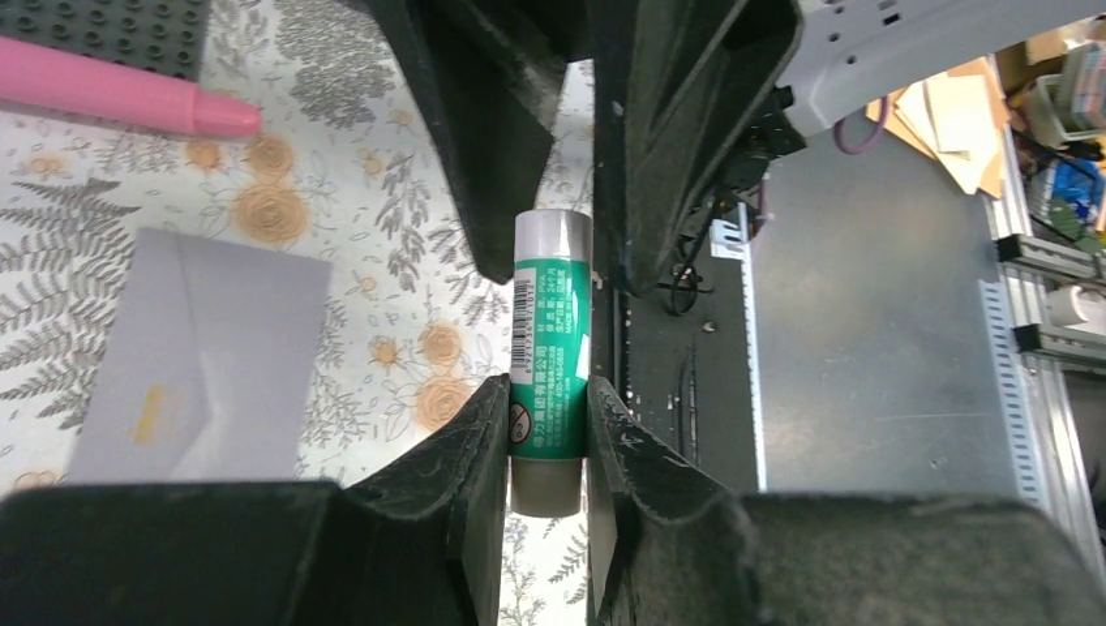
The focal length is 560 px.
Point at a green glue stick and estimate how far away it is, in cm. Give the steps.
Position in the image: (551, 325)
Edges: (546, 517), (554, 210)
Apparent size = sqrt((554 - 546)^2 + (517 - 210)^2) = 307 px
True size: about 7.3 cm
Distance = focal length * true size / apparent size = 560 * 7.3 / 307 = 13.3 cm
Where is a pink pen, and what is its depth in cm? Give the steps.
Position in the image: (51, 78)
Edges: (121, 120), (133, 70)
Apparent size = sqrt((133 - 121)^2 + (120 - 70)^2) = 51 px
True size: about 3.1 cm
Distance = focal length * true size / apparent size = 560 * 3.1 / 51 = 34.0 cm
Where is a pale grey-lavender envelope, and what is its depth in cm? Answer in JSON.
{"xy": [193, 417], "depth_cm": 32.5}
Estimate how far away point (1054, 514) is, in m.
0.590
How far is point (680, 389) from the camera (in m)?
0.453
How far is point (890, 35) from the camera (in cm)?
32.2
